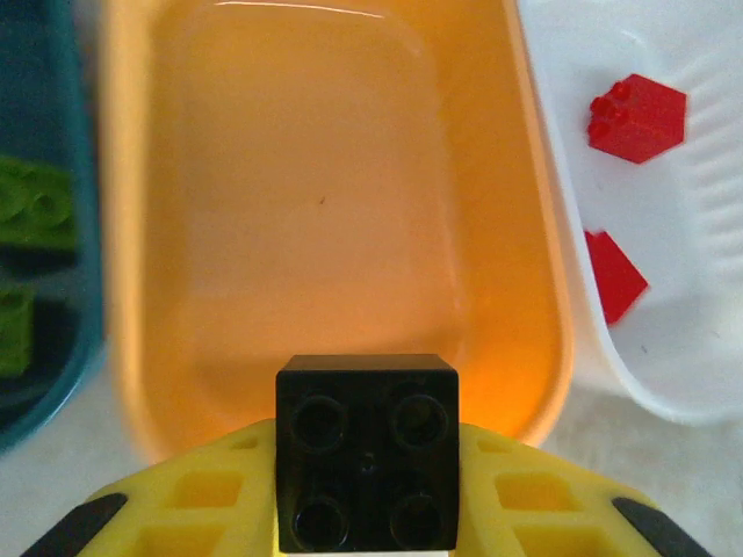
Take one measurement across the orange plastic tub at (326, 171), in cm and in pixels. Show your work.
Actual size ≈ 16.0 cm
Opposite edges: (108, 230), (550, 211)
Size in the image = sqrt((550 - 108)^2 + (230 - 211)^2) = 442 px
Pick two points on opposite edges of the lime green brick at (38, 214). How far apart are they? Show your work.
Actual size ≈ 3.4 cm
Opposite edges: (38, 164), (38, 248)
Size in the image = 248 - 164 = 84 px
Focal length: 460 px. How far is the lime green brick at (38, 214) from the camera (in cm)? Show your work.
Distance from the camera = focal length * actual size / size in the image = 460 * 3.4 / 84 = 18.6 cm
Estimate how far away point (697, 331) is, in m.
0.273
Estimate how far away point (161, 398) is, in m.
0.158
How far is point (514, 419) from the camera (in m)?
0.176
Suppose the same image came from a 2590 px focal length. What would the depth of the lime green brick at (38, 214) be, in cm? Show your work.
Distance from the camera = focal length * actual size / size in the image = 2590 * 3.4 / 84 = 104.8 cm
